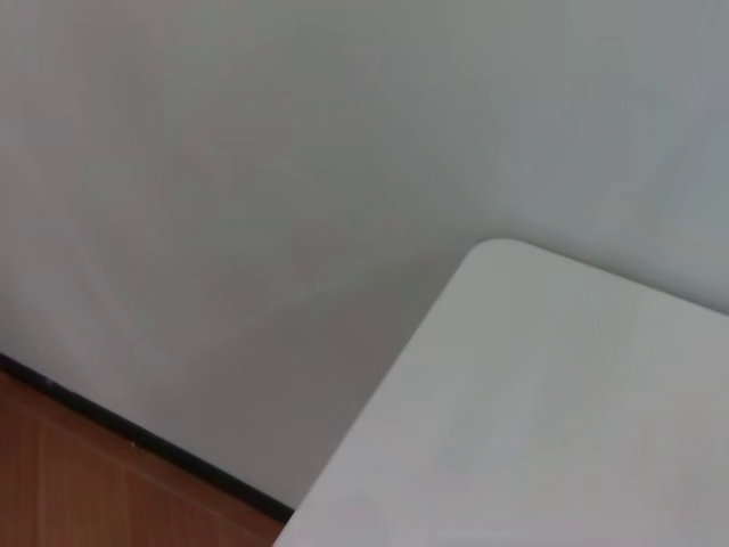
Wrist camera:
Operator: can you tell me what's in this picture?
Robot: a flat white surface with a rounded corner, probably a tabletop, sits next to a plain grey wall, with a bit of reddish-brown floor and a dark strip along the wall's base.
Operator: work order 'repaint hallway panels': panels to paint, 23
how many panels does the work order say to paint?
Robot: 23 panels
Operator: the grey wall at (285, 170) or the surface at (485, 528) nearer to camera
Robot: The surface at (485, 528) sits closer.
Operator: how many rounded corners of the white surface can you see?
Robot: just one
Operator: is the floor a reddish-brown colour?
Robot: yes, the bit of floor in view is reddish-brown.
